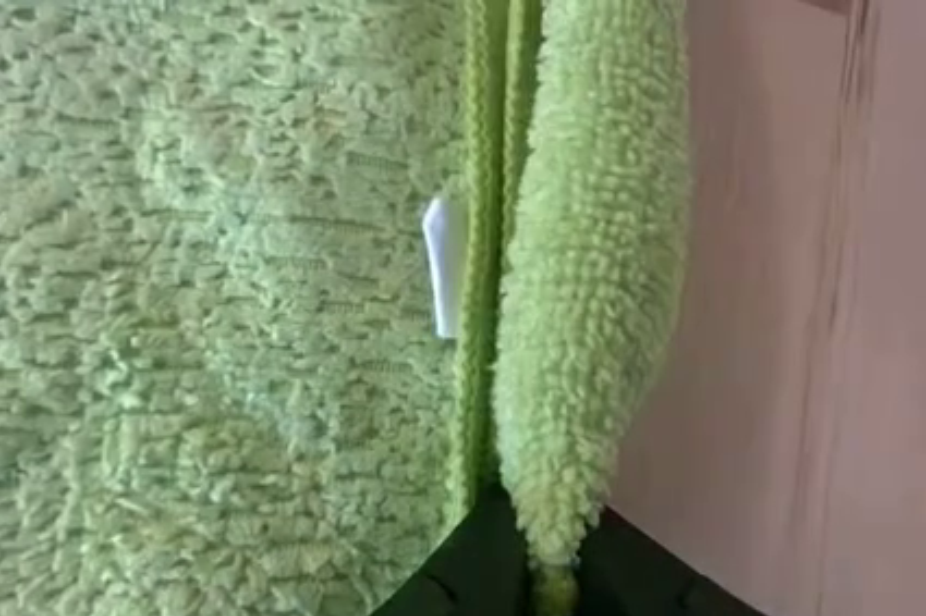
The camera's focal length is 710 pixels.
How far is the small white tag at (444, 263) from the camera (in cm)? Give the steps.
True size ≈ 2.1 cm
Edges: (444, 196), (444, 338)
Apparent size = 338 - 196 = 142 px
Depth = focal length · true size / apparent size = 710 · 2.1 / 142 = 10.5 cm
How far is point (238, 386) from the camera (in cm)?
10.0
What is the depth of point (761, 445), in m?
0.117
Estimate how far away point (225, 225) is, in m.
0.100
